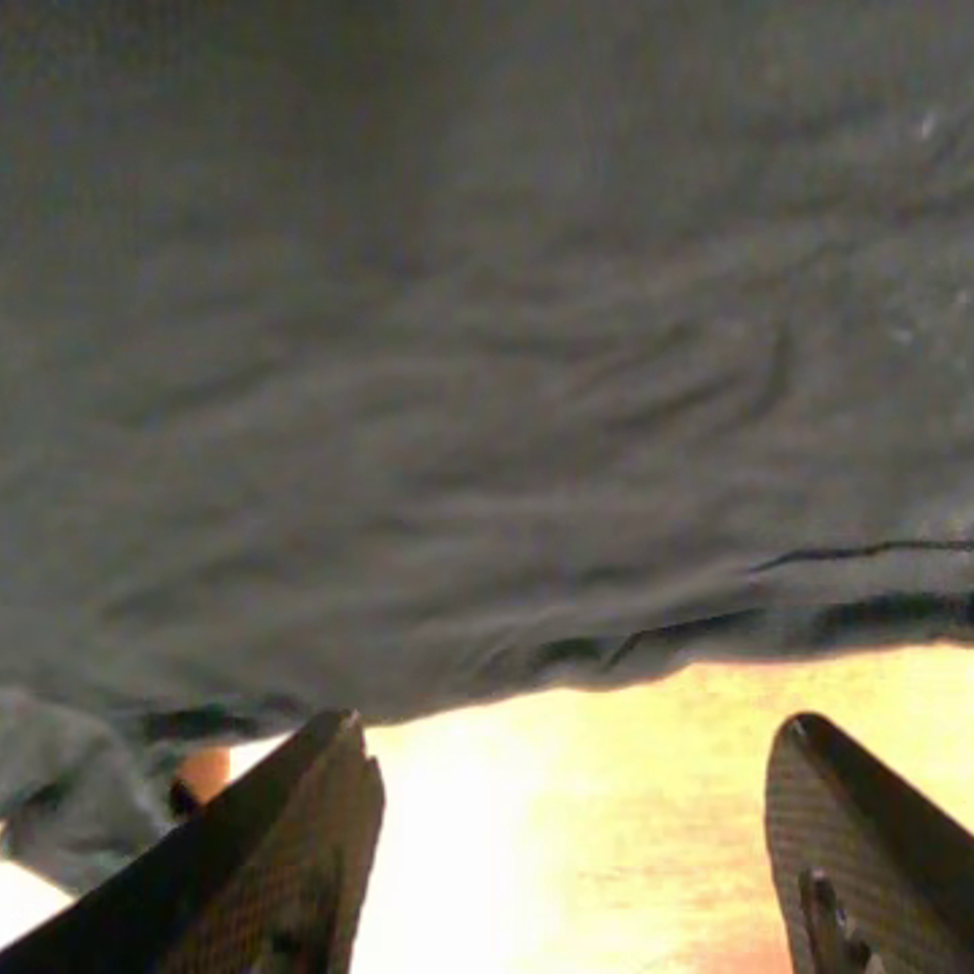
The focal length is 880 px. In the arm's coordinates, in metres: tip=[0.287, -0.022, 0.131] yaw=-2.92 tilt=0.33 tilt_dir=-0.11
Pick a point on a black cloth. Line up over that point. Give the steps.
Black cloth: pixel (393, 361)
Going straight down, the gripper lands at: (742, 452)
Gap right in the picture ≈ -0.098 m
Gap up in the picture ≈ 0.017 m
Picture right, in the arm's axes = (cos(yaw), sin(yaw)) = (cos(-2.92), sin(-2.92)) = (-0.976, -0.220)
Picture up, in the arm's axes = (-sin(yaw), cos(yaw)) = (0.220, -0.976)
Move = gap right * picture right + gap up * picture up = -0.098 * (-0.976, -0.220) + 0.017 * (0.220, -0.976) = (0.099, 0.005) m
Target = tip + move = (0.287, -0.022) + (0.099, 0.005) = (0.386, -0.017) m
Distance to move = sqrt(0.099^2 + 0.005^2) = 0.099 m
Lined up before the move (within 0.02 m)? 0.099 >= 0.02, so no
